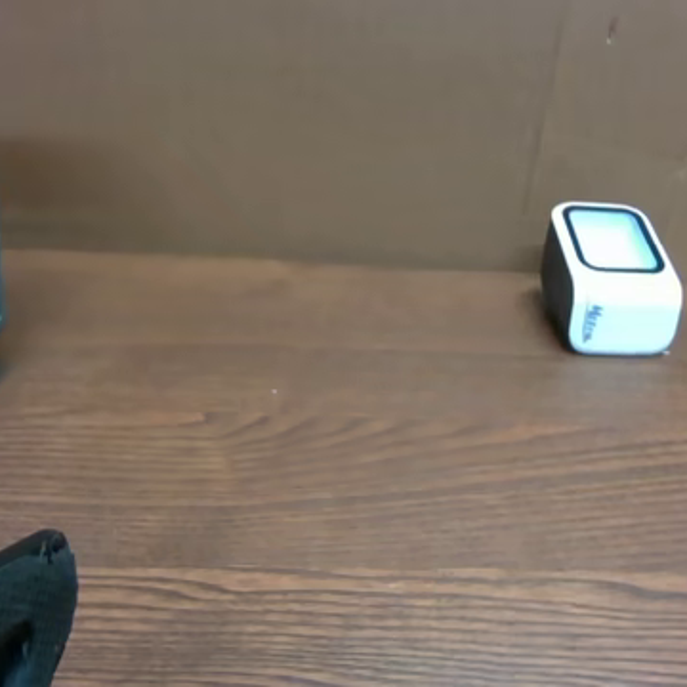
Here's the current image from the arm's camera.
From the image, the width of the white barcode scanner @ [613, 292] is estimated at 10.9 centimeters.
